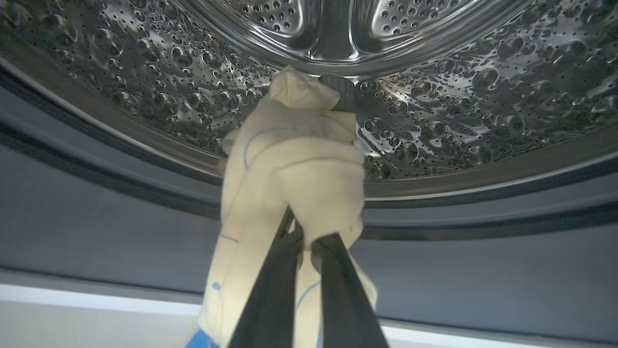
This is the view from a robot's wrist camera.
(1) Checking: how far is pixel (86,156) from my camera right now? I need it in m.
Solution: About 0.122 m.
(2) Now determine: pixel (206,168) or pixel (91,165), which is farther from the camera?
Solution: pixel (206,168)
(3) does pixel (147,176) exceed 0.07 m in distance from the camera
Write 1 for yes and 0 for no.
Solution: 1
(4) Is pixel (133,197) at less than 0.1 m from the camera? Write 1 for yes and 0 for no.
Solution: 0
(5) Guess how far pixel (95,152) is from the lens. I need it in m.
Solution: I'd estimate 0.126 m.
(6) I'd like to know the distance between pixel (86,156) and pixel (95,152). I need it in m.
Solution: About 0.005 m apart.
